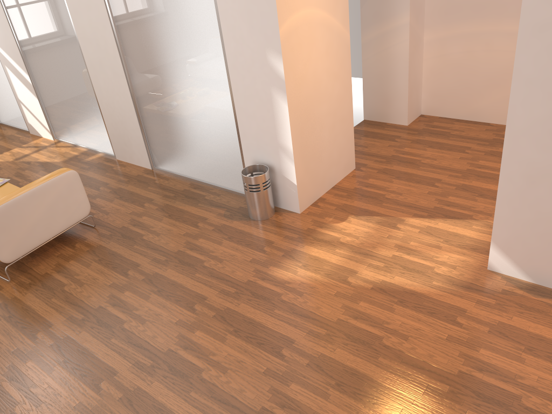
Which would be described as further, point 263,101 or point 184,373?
point 263,101

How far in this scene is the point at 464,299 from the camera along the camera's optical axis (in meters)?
3.18

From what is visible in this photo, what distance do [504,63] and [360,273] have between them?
10.5ft

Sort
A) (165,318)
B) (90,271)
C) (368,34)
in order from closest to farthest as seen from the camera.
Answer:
(165,318) < (90,271) < (368,34)

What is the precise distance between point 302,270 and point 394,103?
9.83 feet

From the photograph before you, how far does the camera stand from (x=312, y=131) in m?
4.21

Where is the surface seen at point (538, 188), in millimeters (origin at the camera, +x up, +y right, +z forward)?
(110, 1602, 2920)

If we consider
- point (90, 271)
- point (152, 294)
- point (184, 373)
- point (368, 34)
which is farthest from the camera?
point (368, 34)

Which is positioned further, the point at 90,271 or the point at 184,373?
the point at 90,271

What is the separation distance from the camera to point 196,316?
336cm

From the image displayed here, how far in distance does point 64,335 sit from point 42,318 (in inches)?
12.0

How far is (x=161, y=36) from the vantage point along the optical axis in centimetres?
443

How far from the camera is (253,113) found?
13.6 feet

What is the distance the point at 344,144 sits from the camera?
4.71 meters

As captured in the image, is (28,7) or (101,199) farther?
(28,7)

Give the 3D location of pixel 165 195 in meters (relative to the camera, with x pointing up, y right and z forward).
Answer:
(0.12, -1.16, 5.00)

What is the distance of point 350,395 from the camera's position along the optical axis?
2660 mm

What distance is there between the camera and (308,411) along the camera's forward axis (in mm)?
2609

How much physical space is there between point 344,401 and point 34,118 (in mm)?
6289

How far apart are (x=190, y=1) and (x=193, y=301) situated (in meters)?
2.46

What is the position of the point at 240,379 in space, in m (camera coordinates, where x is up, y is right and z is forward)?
(-1.03, -0.21, 2.85)

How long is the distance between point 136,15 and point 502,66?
3849mm

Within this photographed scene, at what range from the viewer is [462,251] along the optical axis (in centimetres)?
362
